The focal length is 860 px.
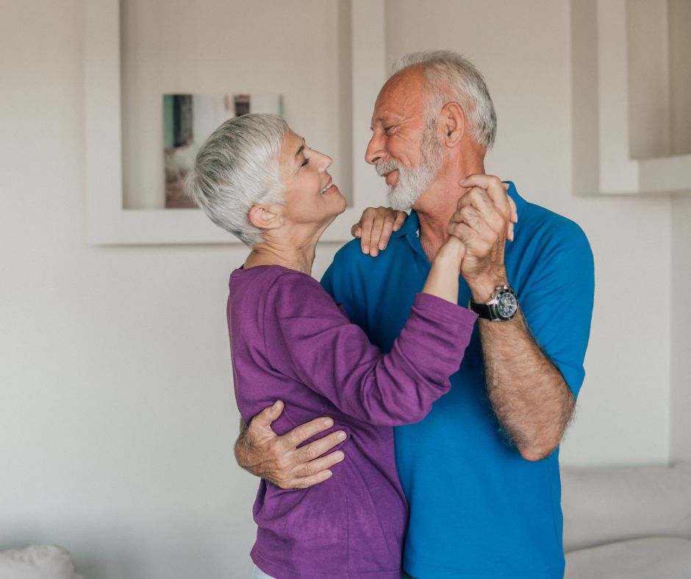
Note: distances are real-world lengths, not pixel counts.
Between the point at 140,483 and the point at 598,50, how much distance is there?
2.11 m

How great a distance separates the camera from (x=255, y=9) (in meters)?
2.95

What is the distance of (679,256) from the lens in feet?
10.4

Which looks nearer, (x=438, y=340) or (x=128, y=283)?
(x=438, y=340)

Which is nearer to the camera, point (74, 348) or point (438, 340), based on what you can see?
point (438, 340)

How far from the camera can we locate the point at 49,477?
284cm

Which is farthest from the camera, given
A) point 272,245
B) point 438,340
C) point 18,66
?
point 18,66

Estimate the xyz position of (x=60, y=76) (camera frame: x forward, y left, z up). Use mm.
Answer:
(2795, 922, 691)

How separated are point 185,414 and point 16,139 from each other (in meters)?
1.05

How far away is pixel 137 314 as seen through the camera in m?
2.86

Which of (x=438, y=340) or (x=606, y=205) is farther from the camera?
(x=606, y=205)

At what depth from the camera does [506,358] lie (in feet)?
4.43

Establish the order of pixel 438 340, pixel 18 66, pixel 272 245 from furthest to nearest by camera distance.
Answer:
1. pixel 18 66
2. pixel 272 245
3. pixel 438 340

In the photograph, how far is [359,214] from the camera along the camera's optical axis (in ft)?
9.09

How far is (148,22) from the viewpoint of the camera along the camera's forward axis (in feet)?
9.59

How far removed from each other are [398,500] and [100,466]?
1.63 metres

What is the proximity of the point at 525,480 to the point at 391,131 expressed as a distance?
0.73m

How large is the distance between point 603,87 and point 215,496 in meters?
1.91

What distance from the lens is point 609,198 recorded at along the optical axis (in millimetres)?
3150

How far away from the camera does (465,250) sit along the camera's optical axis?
1.27m

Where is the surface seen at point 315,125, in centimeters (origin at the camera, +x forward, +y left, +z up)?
(301, 10, 57)

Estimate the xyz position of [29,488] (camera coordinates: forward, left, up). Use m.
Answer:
(2.83, 1.03, -0.65)

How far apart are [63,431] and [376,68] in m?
1.56
